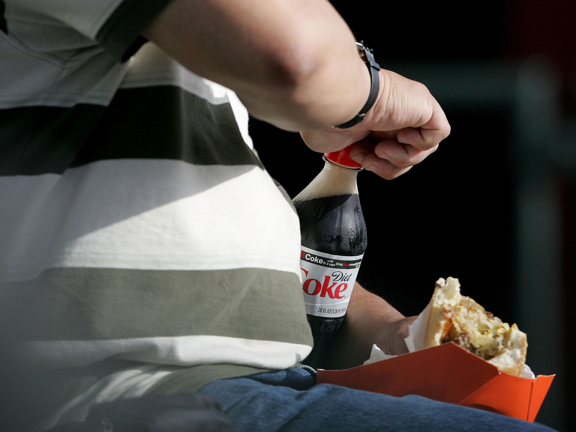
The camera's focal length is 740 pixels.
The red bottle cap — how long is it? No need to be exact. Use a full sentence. Based on the photo, the length of the red bottle cap is estimated at 0.03m.
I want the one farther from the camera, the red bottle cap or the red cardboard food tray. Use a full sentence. From the camera's viewpoint, the farther of the red bottle cap and the red cardboard food tray is the red bottle cap.
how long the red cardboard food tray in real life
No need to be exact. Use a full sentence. The longest measurement of the red cardboard food tray is around 0.16m.
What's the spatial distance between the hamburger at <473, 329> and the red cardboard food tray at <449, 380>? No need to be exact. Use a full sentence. In the real scene, the hamburger at <473, 329> and the red cardboard food tray at <449, 380> are separated by 0.06m, point to point.
